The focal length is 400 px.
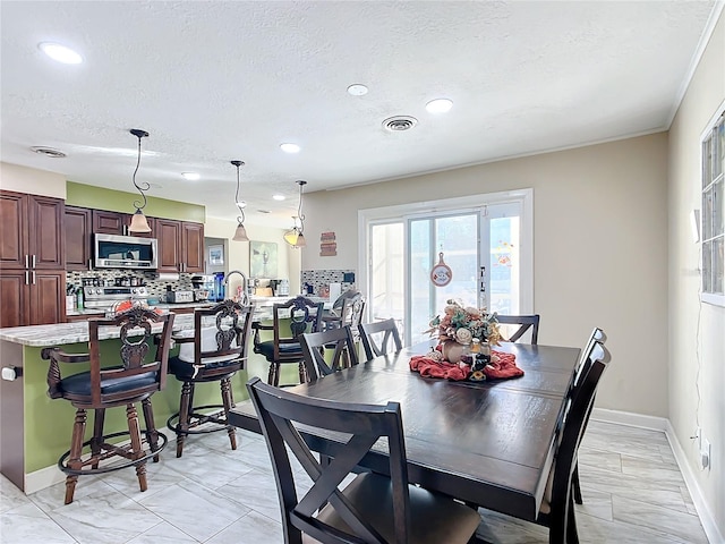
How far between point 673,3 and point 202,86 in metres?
2.39

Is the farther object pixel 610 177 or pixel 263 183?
pixel 263 183

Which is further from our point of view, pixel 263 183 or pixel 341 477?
pixel 263 183

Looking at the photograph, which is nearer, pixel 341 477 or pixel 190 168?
pixel 341 477

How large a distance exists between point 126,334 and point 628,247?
12.1ft

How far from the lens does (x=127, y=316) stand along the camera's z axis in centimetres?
212

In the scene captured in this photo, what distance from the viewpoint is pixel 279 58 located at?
6.81 ft

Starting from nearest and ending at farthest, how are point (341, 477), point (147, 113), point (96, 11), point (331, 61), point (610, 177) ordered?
1. point (341, 477)
2. point (96, 11)
3. point (331, 61)
4. point (147, 113)
5. point (610, 177)

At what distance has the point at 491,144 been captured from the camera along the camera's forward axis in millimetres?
3455

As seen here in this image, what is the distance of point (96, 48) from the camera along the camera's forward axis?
1.98 metres

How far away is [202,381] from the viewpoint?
276cm

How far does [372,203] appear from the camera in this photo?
482 cm

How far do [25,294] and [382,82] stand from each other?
4053mm

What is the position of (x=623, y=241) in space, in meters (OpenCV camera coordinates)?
(2.16, -0.25, 3.28)

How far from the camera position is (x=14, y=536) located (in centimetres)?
192

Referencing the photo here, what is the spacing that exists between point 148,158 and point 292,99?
204cm

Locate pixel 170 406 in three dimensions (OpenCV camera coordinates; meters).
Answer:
(-1.51, 1.05, 3.10)

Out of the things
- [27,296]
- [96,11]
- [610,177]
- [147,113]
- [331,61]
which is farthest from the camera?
[27,296]

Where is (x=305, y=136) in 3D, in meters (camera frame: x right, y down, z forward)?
(-0.47, -1.11, 3.25)

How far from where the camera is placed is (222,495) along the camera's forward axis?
2.27 meters

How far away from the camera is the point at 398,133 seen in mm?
3170

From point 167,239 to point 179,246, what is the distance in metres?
0.22

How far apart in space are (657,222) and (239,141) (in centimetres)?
347
